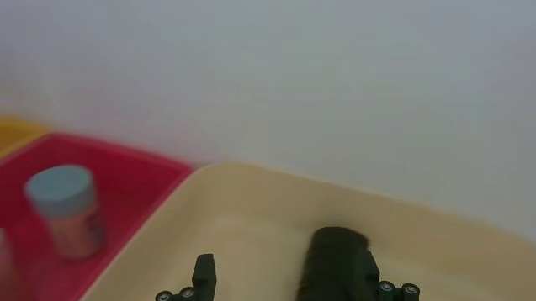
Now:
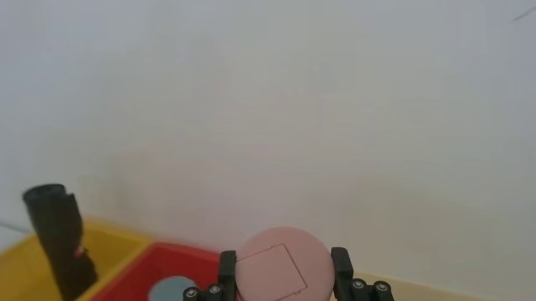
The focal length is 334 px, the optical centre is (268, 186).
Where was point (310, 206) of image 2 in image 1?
[233, 91]
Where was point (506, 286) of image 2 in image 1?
[432, 188]
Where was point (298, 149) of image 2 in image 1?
[220, 13]
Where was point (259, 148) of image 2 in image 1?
[173, 11]
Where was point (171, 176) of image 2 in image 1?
[65, 47]
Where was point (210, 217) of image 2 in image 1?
[119, 104]
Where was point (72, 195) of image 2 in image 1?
out of view
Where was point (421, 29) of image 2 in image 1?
out of view
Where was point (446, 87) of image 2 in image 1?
out of view
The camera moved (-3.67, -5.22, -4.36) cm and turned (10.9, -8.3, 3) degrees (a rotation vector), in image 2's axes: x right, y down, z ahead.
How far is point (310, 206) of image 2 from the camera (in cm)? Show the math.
In image 1: (233, 91)
Lens distortion: small
With the camera's turn undone = (233, 91) rotated by (-10.9, 8.3, -3) degrees = (279, 158)
Shift in y = 158 − 206 = -48 px
Pixels from centre = 158 − 186 = -28 px
Depth = (focal length × move down − pixels from centre × move ahead) / shift = (334 × (-5.22) − (-28) × (-4.36)) / (-48) = (-1743.48 − 122.08) / (-48) = -1865.56 / (-48) = 38.9 cm
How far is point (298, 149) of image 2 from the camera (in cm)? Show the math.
In image 1: (220, 13)
Lens distortion: small
With the camera's turn undone = (220, 13) rotated by (-10.9, 8.3, -3) degrees = (264, 90)
Shift in y = 90 − 149 = -59 px
Pixels from centre = 90 − 186 = -96 px
Depth = (focal length × move down − pixels from centre × move ahead) / shift = (334 × (-5.22) − (-96) × (-4.36)) / (-59) = (-1743.48 − 418.56) / (-59) = -2162.04 / (-59) = 36.6 cm
